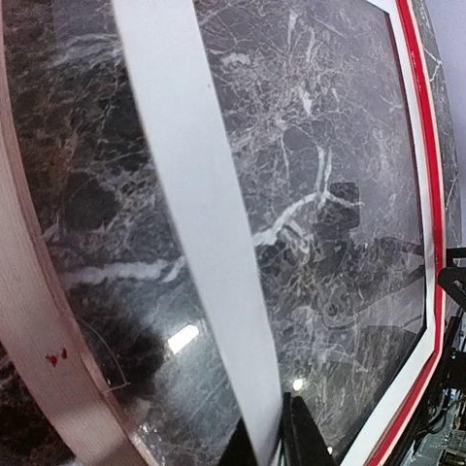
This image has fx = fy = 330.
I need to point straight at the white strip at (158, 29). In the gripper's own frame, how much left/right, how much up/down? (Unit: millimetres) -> 40 millimetres to the left, 112 millimetres up.
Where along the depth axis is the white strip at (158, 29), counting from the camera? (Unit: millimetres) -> Roughly 94 millimetres.
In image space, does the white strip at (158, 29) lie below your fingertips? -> No.
